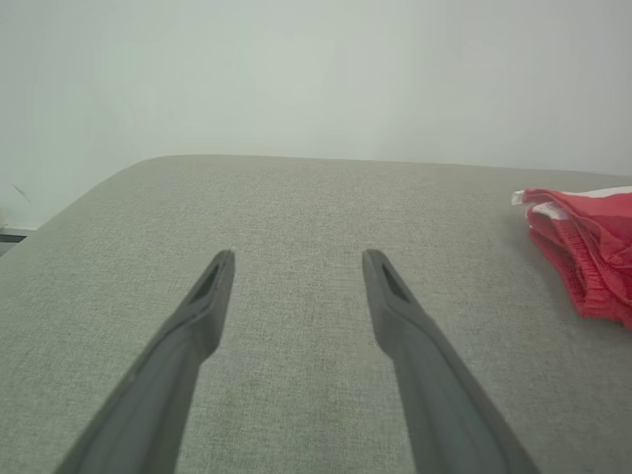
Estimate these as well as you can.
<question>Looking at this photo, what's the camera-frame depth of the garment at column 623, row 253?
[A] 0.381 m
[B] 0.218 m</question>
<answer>B</answer>
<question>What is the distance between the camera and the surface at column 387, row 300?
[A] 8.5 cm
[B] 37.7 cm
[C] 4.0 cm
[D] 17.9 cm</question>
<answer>A</answer>
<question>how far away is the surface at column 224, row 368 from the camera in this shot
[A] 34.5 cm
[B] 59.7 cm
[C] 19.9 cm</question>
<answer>C</answer>
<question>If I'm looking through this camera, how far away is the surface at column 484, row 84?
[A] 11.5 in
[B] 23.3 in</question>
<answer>B</answer>
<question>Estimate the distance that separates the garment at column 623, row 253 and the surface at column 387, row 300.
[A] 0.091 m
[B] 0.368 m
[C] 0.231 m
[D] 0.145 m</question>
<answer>C</answer>
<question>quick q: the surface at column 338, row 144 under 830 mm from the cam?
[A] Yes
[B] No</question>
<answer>A</answer>
